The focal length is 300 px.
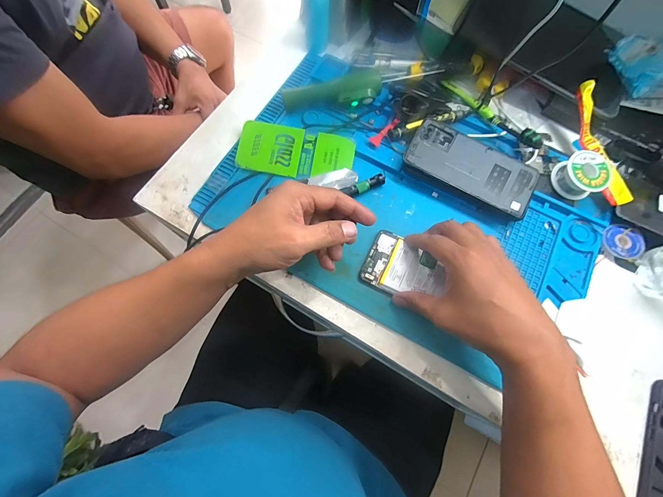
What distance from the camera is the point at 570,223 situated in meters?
0.38

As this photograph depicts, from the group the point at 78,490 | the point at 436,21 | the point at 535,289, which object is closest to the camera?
the point at 78,490

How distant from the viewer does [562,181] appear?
392 mm

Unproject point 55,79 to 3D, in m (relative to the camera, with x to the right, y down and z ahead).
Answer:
(-0.337, -0.207, 0.363)

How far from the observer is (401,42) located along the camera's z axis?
0.47 metres

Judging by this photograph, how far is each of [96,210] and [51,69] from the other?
355 mm

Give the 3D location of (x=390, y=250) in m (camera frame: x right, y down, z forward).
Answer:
(0.071, 0.002, 0.358)

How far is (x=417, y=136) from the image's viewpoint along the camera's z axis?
384 millimetres

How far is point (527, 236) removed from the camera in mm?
378

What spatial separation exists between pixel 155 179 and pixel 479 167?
1.388 ft

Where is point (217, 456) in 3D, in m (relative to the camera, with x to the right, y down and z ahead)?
(-0.110, 0.201, 0.288)

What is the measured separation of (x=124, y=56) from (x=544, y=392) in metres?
0.74

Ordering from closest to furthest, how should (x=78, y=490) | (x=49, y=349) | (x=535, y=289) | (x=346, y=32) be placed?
(x=78, y=490) → (x=49, y=349) → (x=535, y=289) → (x=346, y=32)

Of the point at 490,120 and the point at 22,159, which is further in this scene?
the point at 22,159

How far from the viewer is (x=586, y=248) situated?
1.223 ft

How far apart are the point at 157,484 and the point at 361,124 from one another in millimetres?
447

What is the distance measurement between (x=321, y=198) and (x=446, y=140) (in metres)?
0.20

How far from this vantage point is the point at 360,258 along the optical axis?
36.3 centimetres

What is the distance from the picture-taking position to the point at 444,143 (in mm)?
383

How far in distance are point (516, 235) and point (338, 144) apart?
0.849ft

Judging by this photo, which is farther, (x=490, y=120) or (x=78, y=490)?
(x=490, y=120)

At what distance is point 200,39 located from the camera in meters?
0.77

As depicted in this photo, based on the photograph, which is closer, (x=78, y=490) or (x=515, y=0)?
(x=78, y=490)
